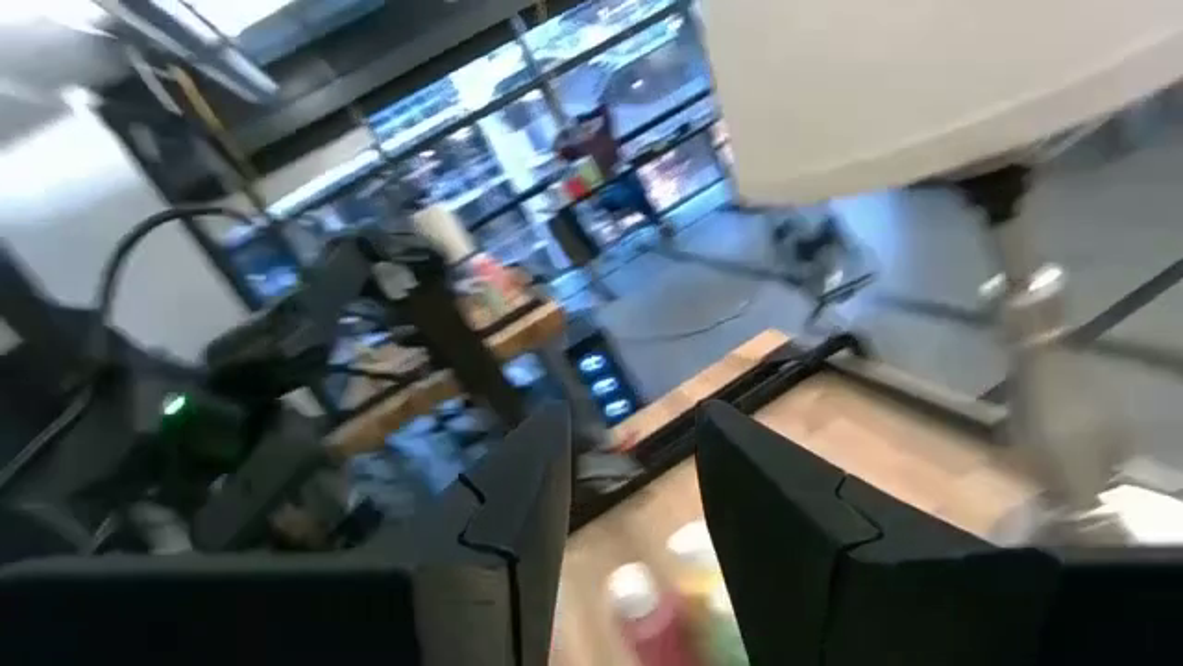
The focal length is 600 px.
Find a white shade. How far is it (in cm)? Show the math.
Pixel: (880, 91)
Opposite edges: (721, 101), (1132, 101)
Apparent size = 1132 - 721 = 411 px
Actual size ≈ 16.0 cm
Depth = focal length * actual size / apparent size = 600 * 16.0 / 411 = 23.4 cm
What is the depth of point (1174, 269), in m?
1.924
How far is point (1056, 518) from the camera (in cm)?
39.4
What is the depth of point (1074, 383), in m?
0.350
